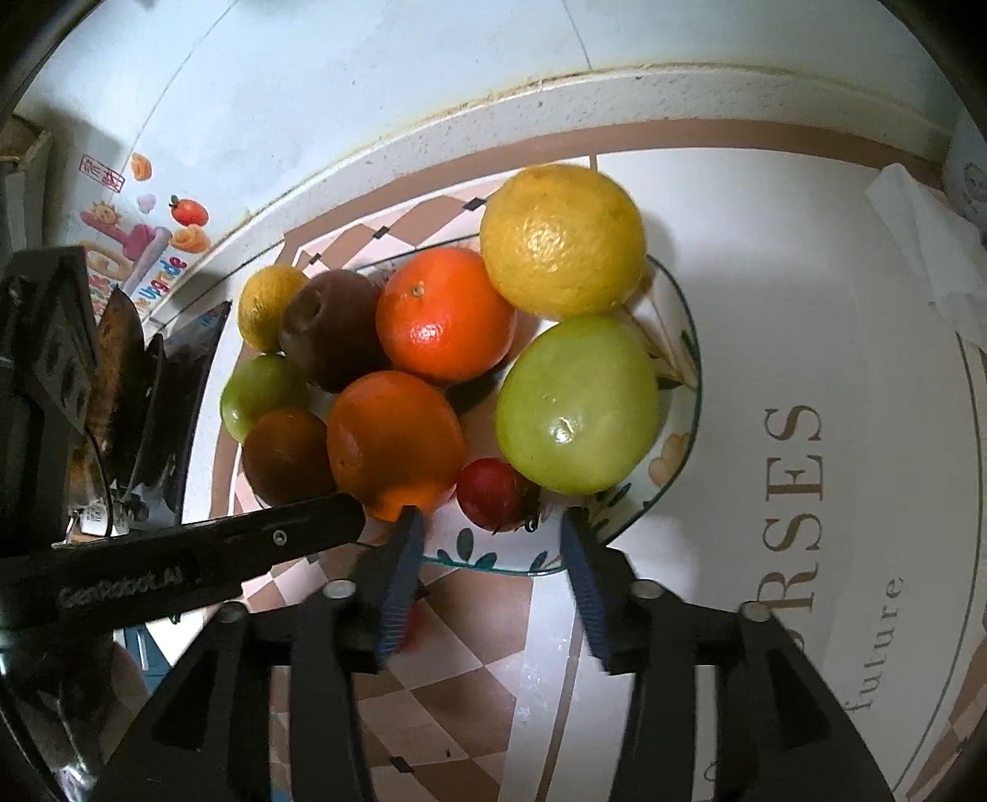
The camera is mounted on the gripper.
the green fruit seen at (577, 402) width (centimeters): 5.5
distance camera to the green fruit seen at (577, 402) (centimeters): 10.7
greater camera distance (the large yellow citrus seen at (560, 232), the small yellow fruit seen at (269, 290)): small yellow fruit
